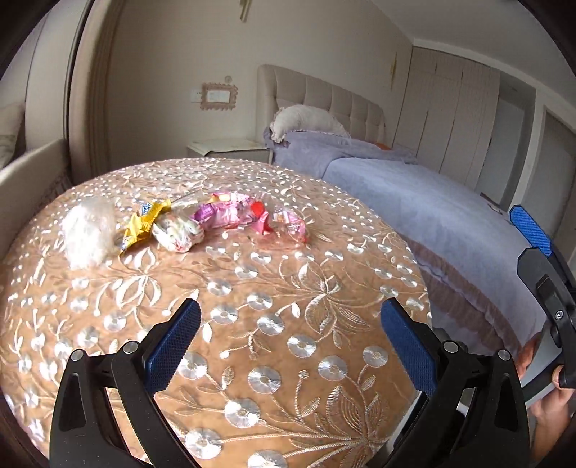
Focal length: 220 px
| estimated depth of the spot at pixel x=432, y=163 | 265.7 cm |
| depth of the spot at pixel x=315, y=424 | 11.6 cm |
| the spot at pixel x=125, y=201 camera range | 32.7 cm |
